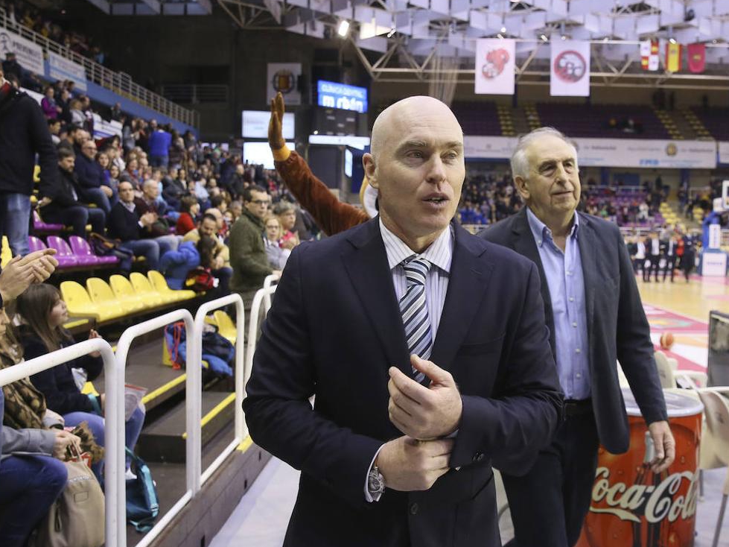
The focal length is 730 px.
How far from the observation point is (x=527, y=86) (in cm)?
3633

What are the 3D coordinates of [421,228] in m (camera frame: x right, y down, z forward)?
(0.10, -0.08, 1.34)

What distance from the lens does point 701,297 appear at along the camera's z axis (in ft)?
53.4

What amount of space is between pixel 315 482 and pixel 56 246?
542 cm

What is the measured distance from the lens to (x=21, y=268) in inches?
82.7

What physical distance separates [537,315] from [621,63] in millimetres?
31477

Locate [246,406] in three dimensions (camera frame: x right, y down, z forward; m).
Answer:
(-0.22, 0.24, 1.33)

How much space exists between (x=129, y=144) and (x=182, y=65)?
14261mm

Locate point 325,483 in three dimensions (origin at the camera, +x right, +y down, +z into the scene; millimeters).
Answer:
(-67, 357, 1242)

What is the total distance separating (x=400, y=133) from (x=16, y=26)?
55.4ft

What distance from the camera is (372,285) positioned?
1311 millimetres

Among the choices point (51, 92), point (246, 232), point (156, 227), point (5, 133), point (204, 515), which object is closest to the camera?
point (204, 515)

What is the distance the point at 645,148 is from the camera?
33566mm

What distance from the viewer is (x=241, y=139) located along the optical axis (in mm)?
25720

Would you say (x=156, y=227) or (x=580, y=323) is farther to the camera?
(x=156, y=227)

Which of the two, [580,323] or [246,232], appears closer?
[580,323]

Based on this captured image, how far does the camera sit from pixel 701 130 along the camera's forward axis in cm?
3503

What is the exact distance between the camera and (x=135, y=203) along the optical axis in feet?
27.0

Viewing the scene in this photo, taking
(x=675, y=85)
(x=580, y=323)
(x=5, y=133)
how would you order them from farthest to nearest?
(x=675, y=85), (x=5, y=133), (x=580, y=323)

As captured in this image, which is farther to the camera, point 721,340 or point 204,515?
point 721,340

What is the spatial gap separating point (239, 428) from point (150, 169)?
914 centimetres

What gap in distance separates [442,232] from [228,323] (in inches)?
187

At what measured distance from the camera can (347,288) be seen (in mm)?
1302
